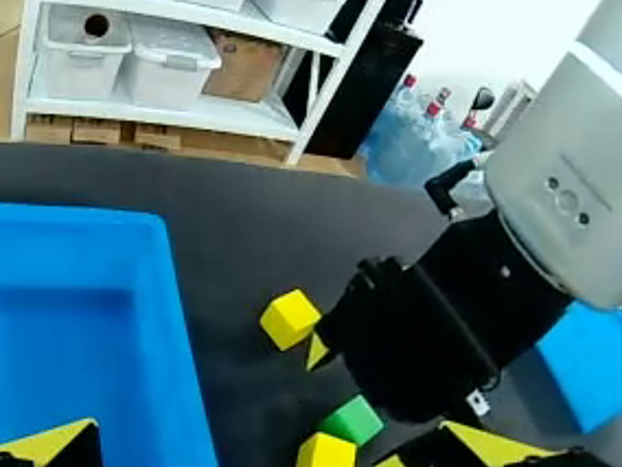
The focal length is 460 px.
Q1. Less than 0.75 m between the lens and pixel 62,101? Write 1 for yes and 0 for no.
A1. 0

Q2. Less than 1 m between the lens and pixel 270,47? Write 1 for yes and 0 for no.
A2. 0

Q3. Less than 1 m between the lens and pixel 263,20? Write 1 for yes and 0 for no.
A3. 0

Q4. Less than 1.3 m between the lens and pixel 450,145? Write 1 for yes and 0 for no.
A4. 0

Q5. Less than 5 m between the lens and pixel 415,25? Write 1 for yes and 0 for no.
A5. 1

